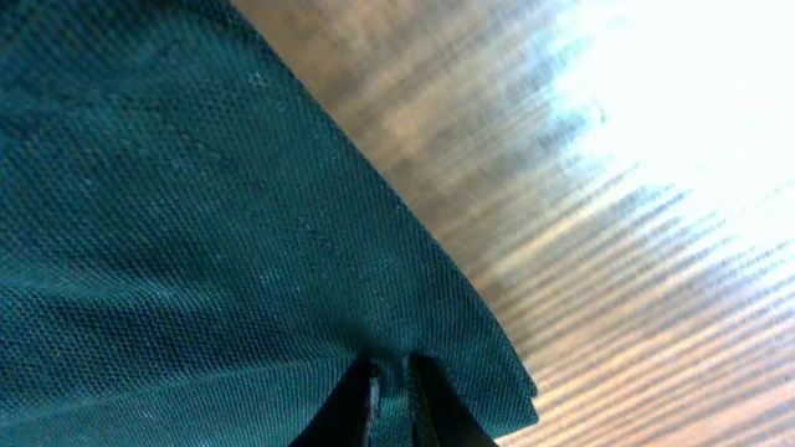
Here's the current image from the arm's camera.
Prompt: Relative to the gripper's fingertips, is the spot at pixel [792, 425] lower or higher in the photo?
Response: lower

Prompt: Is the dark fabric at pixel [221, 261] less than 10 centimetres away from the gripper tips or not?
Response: yes

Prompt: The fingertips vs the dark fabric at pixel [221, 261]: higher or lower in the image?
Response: lower

